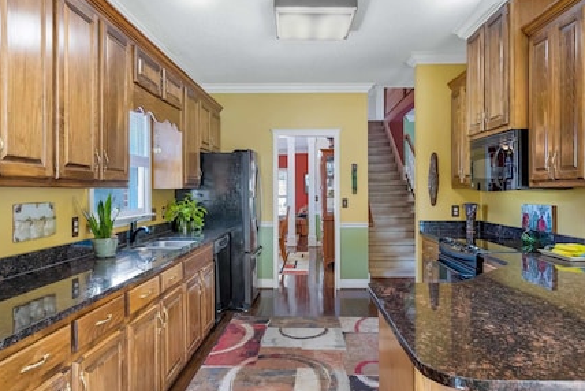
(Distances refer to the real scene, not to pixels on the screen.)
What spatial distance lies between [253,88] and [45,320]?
171 inches

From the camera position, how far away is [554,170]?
2.40 m

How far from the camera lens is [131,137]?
3.52m

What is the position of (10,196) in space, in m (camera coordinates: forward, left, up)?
(2.08, 1.44, 0.00)

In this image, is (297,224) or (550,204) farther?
(297,224)

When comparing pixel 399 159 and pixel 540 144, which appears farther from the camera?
pixel 399 159

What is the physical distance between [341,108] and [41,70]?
158 inches

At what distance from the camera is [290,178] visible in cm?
977

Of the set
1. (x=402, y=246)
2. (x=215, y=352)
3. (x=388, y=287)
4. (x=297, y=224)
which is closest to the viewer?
(x=388, y=287)

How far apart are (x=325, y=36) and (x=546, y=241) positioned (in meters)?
2.39

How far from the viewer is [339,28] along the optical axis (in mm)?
3229

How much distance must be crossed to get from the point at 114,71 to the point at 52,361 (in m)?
1.66

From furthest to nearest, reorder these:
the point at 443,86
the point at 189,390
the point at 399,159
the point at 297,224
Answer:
the point at 297,224 > the point at 399,159 > the point at 443,86 > the point at 189,390

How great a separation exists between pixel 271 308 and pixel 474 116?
2876 millimetres

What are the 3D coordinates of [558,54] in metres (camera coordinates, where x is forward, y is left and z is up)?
(2.35, -1.59, 0.84)

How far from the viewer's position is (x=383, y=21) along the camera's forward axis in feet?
10.9

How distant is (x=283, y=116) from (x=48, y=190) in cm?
342

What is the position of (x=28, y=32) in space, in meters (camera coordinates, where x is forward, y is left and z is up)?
(1.69, 1.09, 0.68)

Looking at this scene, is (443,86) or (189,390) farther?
(443,86)

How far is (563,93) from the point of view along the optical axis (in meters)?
2.32

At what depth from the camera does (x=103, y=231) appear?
2697mm

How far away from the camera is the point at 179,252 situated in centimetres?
285

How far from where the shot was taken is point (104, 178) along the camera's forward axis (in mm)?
2279
